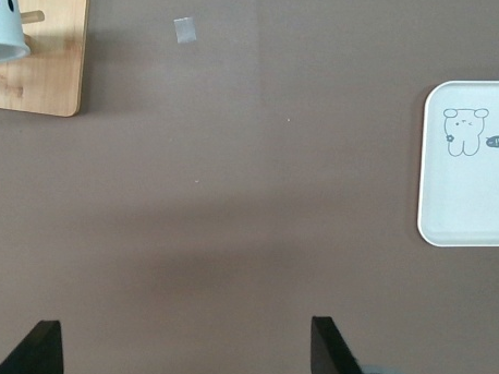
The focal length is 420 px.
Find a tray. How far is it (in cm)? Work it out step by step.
Location: (491, 133)
Edges: (489, 82), (489, 245)
Apparent size = 245 - 82 = 163 px
Real size ≈ 21.9 cm
Depth = focal length · real size / apparent size = 420 · 21.9 / 163 = 56.4 cm
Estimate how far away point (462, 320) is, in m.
0.587
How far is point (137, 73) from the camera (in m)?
0.541
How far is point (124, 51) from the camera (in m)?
0.537
